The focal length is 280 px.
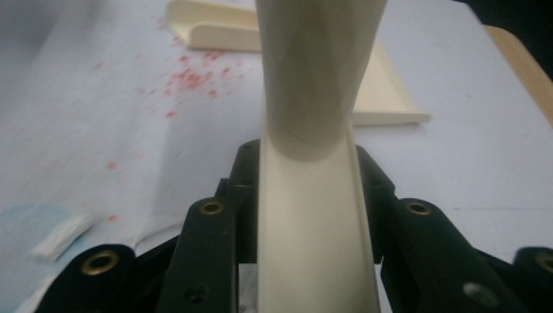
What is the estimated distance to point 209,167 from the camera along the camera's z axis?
162 millimetres

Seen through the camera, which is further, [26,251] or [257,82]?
[257,82]

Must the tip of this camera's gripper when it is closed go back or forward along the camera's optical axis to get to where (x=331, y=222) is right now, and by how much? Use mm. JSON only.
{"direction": "back", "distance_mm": 37}

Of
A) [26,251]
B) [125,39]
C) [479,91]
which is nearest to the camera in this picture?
[26,251]

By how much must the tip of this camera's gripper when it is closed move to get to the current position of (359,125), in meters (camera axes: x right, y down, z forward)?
(0.052, -0.029, 0.094)

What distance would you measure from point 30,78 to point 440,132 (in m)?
0.28

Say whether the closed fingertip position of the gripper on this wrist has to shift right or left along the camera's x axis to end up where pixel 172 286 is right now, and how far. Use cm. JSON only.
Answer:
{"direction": "left", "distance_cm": 2.7}

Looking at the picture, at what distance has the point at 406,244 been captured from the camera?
0.06 metres

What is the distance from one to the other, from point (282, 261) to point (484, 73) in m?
0.32

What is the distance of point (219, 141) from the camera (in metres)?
0.17

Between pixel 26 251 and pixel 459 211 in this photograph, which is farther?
pixel 459 211

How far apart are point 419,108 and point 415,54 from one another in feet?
0.25

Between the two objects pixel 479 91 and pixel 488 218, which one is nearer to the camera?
pixel 488 218

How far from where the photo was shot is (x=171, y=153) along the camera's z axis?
16.2cm

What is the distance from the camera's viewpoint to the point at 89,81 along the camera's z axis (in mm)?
173

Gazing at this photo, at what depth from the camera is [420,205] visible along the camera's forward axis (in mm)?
74

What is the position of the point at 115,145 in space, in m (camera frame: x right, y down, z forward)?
(-0.089, -0.006, 0.156)

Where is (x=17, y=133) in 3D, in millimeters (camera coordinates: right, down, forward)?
(-135, -12, 147)

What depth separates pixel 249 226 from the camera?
7.8cm

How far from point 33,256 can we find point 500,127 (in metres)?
0.34

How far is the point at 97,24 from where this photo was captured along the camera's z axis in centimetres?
19.8

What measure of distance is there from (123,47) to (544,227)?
1.050 feet

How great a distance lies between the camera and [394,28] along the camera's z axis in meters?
0.29

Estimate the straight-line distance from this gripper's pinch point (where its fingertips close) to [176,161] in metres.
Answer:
0.08

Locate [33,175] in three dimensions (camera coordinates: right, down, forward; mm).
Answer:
(-119, 9, 138)

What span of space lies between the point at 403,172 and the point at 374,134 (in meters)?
0.03

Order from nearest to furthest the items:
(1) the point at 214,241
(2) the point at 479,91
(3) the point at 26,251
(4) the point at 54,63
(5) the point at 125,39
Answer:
(1) the point at 214,241, (3) the point at 26,251, (4) the point at 54,63, (5) the point at 125,39, (2) the point at 479,91
